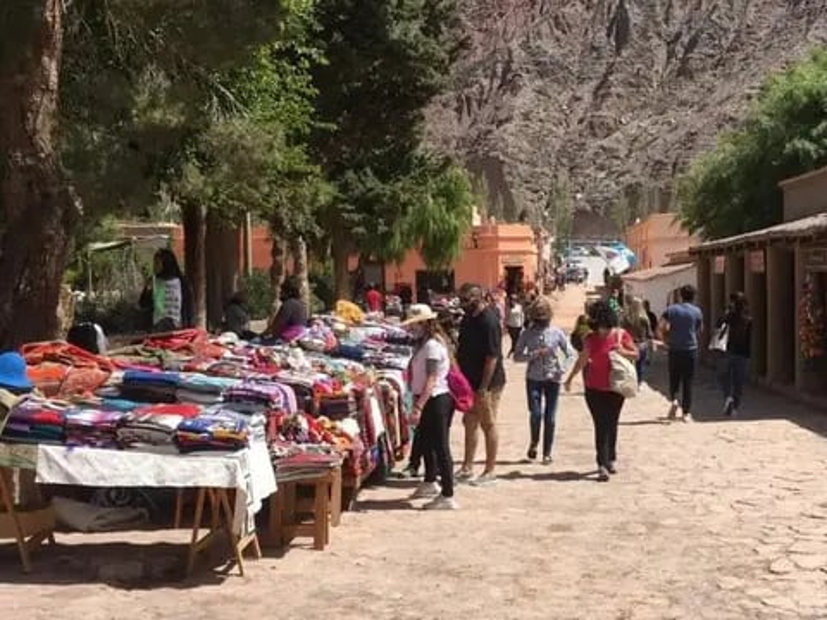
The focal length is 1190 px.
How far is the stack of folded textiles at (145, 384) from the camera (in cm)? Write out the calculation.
Edges: (119, 384), (177, 388)
True size ≈ 38.2 cm
Size in pixels = √((177 - 119)² + (388 - 384)²) = 58 px
Depth = focal length · true size / size in pixels = 1190 · 38.2 / 58 = 783.8 cm
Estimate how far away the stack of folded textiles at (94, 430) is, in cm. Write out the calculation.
Edges: (64, 417), (124, 417)
True size ≈ 34.7 cm
Size in pixels = 124 - 64 = 60 px
Depth = focal length · true size / size in pixels = 1190 · 34.7 / 60 = 688.2 cm
